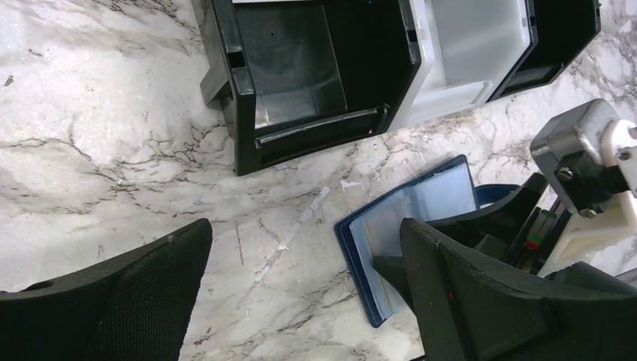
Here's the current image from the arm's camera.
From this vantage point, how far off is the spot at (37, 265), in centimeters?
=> 17.9 cm.
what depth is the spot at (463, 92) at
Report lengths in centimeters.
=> 27.3 cm.
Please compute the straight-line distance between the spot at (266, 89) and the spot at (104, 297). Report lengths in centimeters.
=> 18.7 cm.
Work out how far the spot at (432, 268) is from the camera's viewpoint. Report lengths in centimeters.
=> 10.9 cm.
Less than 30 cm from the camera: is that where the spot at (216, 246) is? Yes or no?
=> Yes.
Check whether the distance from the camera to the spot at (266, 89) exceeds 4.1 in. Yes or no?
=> Yes.
